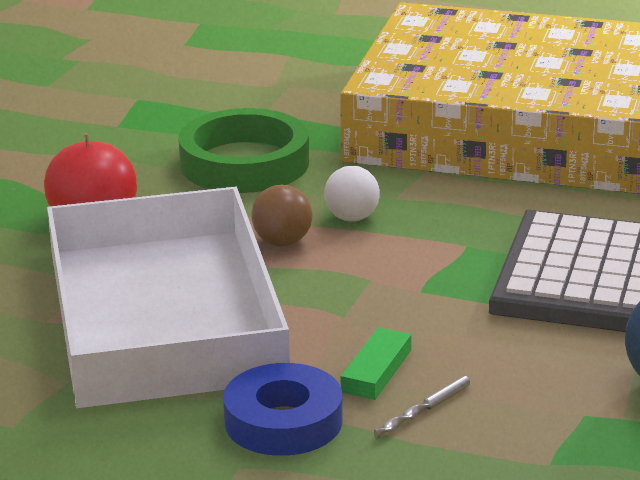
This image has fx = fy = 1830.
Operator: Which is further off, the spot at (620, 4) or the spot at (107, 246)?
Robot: spot at (620, 4)
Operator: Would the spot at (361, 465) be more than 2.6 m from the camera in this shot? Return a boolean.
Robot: false
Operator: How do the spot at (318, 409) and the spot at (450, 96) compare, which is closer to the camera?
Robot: spot at (318, 409)
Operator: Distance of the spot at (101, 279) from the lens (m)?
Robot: 1.24
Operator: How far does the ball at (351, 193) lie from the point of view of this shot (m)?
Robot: 1.29
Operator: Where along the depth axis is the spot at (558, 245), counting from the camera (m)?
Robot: 1.24
